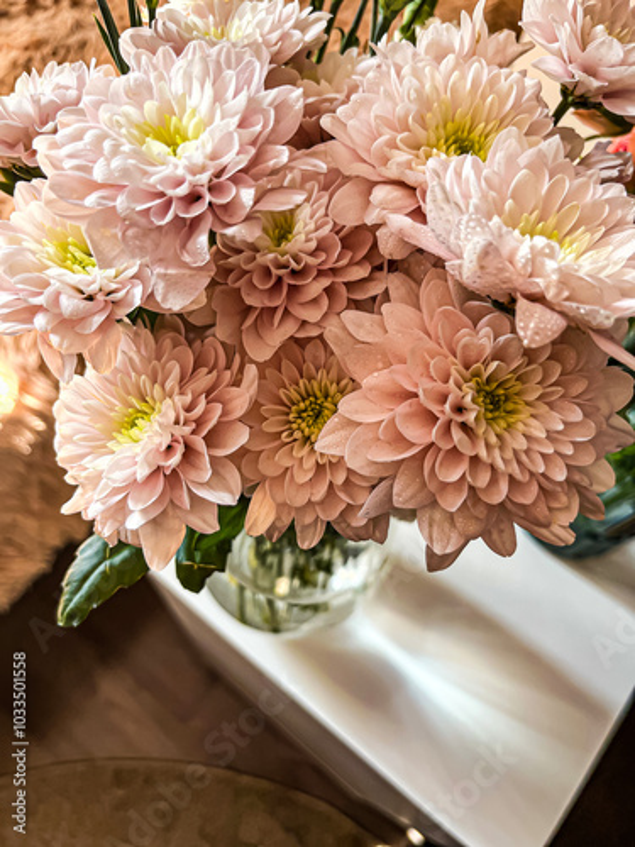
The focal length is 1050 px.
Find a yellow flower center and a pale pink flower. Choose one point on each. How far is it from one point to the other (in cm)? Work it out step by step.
Yellow flower center: pixel (552, 234), depth: about 36.6 cm
Pale pink flower: pixel (173, 155), depth: about 36.3 cm
Gap across the image: about 13.5 cm
Depth gap = 36.6 - 36.3 = 0.3 cm
Distance = sqrt(gap across the image^2 + depth gap^2) = sqrt(13.5^2 + 0.3^2) = 13.5 cm
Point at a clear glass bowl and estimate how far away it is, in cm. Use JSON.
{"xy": [295, 581], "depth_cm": 58.7}
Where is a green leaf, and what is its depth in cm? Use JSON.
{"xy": [209, 548], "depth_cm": 46.0}
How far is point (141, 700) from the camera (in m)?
0.669
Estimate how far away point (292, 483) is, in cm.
39.0
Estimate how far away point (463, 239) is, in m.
0.337
